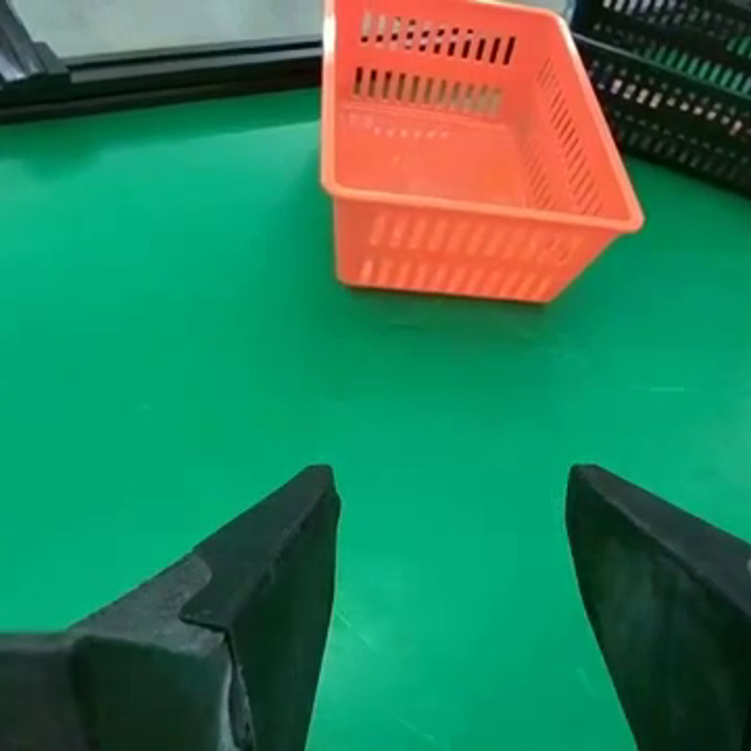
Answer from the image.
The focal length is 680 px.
What's the planar correction from the current tool axis to the black tray at <718, 94>?

Right by 14.3 cm, up by 7.4 cm

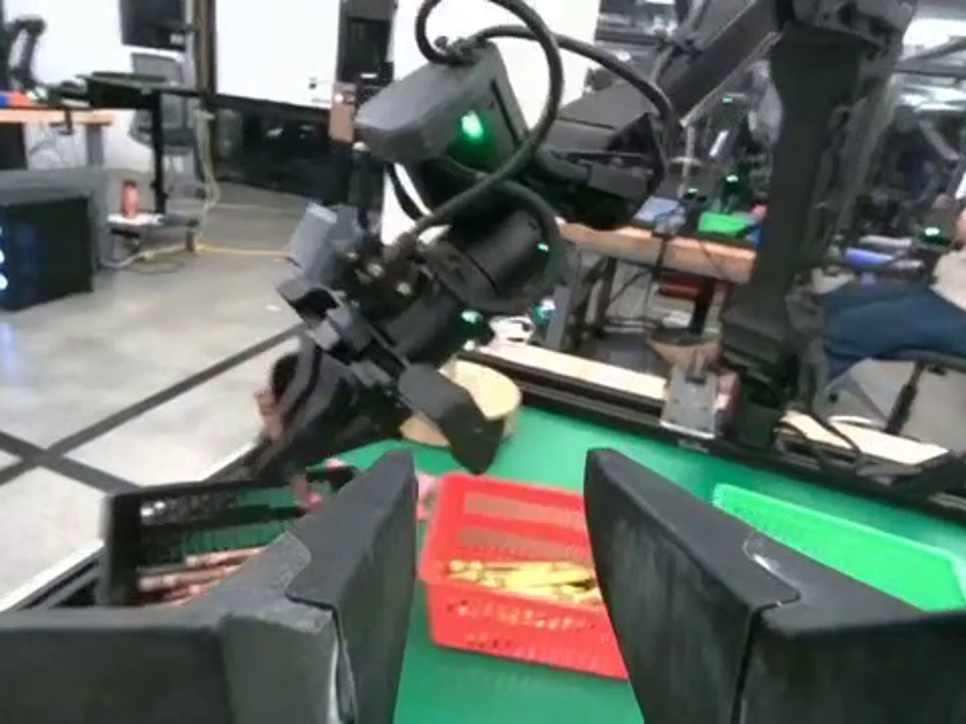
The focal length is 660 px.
What's the planar correction from the current tool axis to the red tray at <526, 574>?

Right by 4.5 cm, down by 21.5 cm

